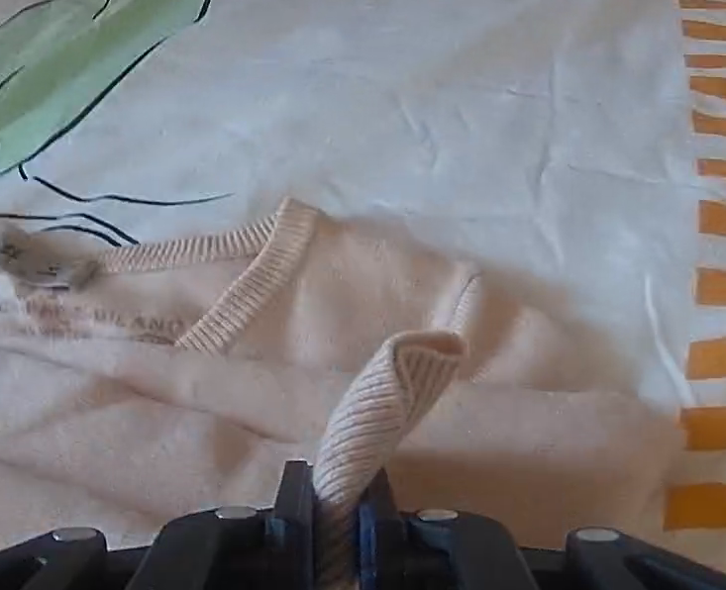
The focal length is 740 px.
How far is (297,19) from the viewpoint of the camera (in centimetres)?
37.2

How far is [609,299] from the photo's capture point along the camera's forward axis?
0.743ft

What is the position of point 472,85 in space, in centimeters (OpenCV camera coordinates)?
(4.8, -9.1, 31.1)

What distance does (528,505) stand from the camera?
0.17 meters

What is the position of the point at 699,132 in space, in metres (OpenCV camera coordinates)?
(0.138, -0.067, 0.276)

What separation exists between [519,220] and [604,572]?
0.19 m

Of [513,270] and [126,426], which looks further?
[513,270]

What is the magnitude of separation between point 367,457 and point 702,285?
5.96 inches

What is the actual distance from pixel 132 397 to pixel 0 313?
0.08m

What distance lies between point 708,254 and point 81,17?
417mm

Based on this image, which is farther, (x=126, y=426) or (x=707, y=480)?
(x=126, y=426)

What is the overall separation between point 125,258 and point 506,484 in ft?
0.53

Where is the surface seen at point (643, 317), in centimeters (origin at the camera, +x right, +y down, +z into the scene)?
(8.8, 0.7, 22.0)

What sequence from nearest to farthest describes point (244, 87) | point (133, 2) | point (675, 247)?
point (675, 247)
point (244, 87)
point (133, 2)

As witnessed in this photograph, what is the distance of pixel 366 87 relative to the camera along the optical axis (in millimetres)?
317

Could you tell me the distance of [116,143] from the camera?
325mm

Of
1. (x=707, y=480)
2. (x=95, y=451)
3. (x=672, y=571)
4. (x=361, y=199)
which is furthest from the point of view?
(x=361, y=199)

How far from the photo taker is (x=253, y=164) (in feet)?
0.96

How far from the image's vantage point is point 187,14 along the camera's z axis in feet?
1.31

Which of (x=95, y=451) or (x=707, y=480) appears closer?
(x=707, y=480)

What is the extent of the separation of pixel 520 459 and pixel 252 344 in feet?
0.29

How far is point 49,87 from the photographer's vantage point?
1.235 feet

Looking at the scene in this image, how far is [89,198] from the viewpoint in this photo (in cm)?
30.0
